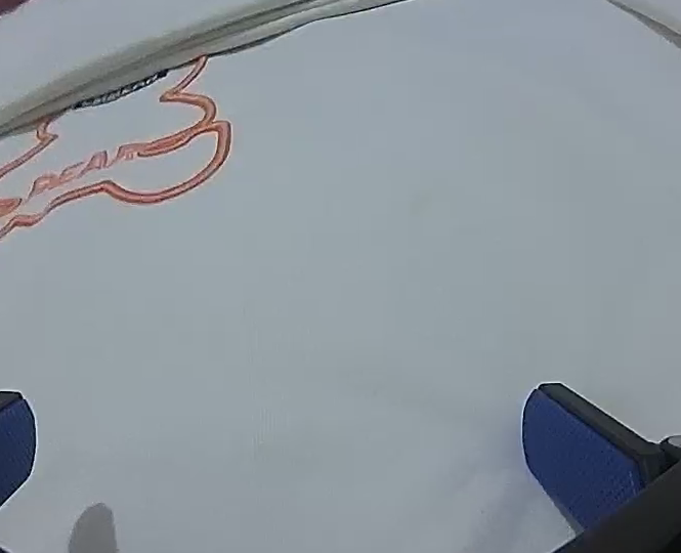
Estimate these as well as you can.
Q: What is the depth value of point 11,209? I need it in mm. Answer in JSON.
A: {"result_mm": 284}
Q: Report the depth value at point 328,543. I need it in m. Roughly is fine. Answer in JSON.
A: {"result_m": 0.14}
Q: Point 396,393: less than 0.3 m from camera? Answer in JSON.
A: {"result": true}
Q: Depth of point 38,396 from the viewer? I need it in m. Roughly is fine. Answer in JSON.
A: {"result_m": 0.19}
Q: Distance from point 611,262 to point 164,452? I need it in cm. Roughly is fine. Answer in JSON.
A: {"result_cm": 11}
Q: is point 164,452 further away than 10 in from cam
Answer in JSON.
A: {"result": false}
